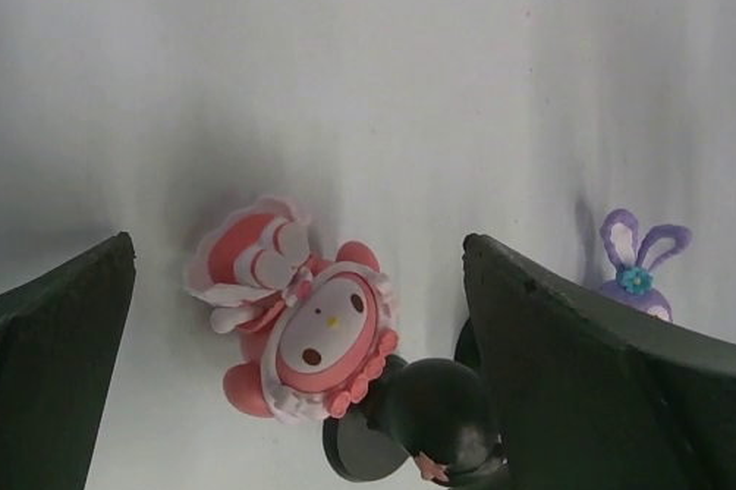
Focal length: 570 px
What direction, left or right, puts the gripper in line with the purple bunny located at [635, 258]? Easy: right.
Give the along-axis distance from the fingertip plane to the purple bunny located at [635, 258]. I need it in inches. Approximately 2.5 in.
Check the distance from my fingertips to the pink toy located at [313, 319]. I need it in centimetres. 1.9 cm from the fingertips.
